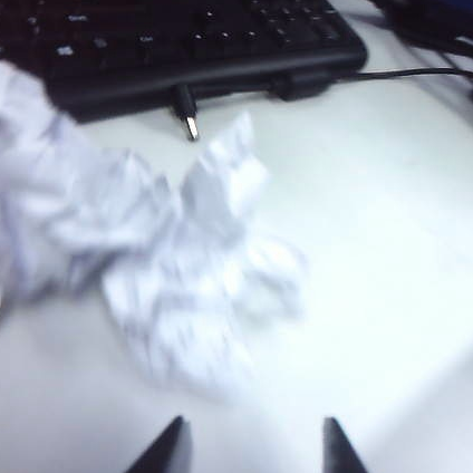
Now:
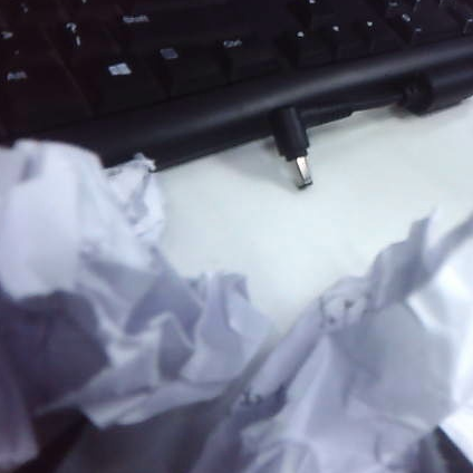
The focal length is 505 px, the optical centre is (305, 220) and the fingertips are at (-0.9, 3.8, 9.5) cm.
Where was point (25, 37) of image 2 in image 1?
[0, 25]
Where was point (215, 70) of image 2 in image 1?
[133, 56]
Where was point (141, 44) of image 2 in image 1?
[81, 34]
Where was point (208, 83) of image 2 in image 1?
[127, 64]
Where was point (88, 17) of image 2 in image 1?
[44, 14]
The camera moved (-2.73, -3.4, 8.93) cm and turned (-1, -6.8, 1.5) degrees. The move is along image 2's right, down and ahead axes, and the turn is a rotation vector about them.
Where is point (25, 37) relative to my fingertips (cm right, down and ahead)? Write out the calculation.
Same point in image 1: (0, 25)
Lens distortion: small
Without the rotation = (0, 25) rotated by (1, 6.8, -1.5) degrees = (70, 34)
Shift in x = 70 - 25 = 45 px
Pixels from centre = 70 - 305 = -235 px
Depth = (focal length * move right - pixels from centre * move ahead) / shift = (505 * (-2.73) - (-235) * 8.93) / 45 = (-1378.65 - (-2098.55)) / 45 = 719.9 / 45 = 16.0 cm
Right of the camera = (x - centre x) * depth / focal length = (25 - 305) * 16.0 / 505 = -8.9 cm
Down from the camera = (y - centre y) * depth / focal length = (37 - 220) * 16.0 / 505 = -5.8 cm
From the fingertips = (right, down, depth) - fingertips = (-8.9, -5.8, 16.0) - (-0.9, 3.8, 9.5) = (-8.0, -9.6, 6.5) cm
If I closed now, would that point be between the fingertips? no
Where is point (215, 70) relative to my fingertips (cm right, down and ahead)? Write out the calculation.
Same point in image 1: (133, 56)
Lens distortion: small
Without the rotation = (133, 56) rotated by (1, 6.8, -1.5) degrees = (193, 55)
Shift in x = 193 - 215 = -22 px
Pixels from centre = 193 - 305 = -112 px
Depth = (focal length * move right - pixels from centre * move ahead) / shift = (505 * (-2.73) - (-112) * 8.93) / (-22) = (-1378.65 - (-1000.16)) / (-22) = -378.49 / (-22) = 17.2 cm
Right of the camera = (x - centre x) * depth / focal length = (215 - 305) * 17.2 / 505 = -3.1 cm
Down from the camera = (y - centre y) * depth / focal length = (70 - 220) * 17.2 / 505 = -5.1 cm
From the fingertips = (right, down, depth) - fingertips = (-3.1, -5.1, 17.2) - (-0.9, 3.8, 9.5) = (-2.2, -8.9, 7.7) cm
If I closed now, would that point be between the fingertips? no
